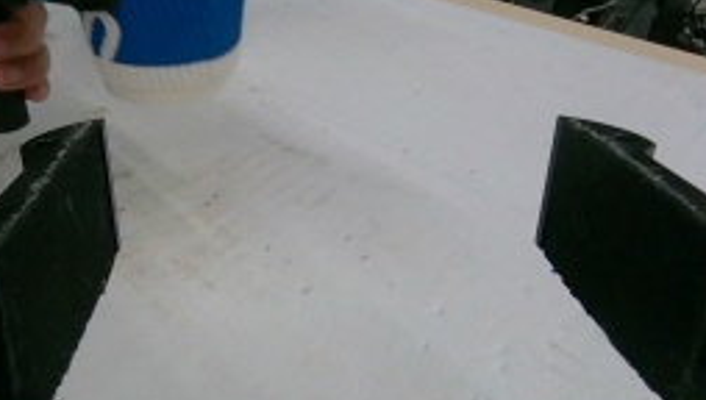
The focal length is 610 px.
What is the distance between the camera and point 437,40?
1.486 ft

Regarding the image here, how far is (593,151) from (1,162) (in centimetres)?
32.8

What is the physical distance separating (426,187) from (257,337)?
0.125m

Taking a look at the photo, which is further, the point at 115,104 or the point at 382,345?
the point at 115,104

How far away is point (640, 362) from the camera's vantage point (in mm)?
92

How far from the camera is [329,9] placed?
0.501 meters

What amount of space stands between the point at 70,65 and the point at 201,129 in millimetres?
144

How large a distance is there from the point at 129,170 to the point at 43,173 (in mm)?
255

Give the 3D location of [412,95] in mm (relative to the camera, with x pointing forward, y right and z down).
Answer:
(390, 37, -66)

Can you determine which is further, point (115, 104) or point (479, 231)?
point (115, 104)

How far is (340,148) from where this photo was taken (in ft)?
1.122

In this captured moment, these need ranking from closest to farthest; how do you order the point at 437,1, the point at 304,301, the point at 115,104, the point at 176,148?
the point at 304,301, the point at 176,148, the point at 115,104, the point at 437,1

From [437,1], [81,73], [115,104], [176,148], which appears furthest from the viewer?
[437,1]

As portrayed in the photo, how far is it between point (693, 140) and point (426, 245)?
17.8 cm

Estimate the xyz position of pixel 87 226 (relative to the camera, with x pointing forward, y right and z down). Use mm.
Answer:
(92, -42, 4)

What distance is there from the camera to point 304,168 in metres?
0.327

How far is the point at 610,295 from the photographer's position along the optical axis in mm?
99

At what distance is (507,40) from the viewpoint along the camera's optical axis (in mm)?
456

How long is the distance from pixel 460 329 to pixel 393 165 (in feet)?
0.364

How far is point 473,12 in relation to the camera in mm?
496

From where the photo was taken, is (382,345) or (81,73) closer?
(382,345)

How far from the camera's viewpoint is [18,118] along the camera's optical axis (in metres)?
0.282

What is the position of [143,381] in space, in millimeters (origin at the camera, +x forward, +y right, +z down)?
(220, -79, 68)
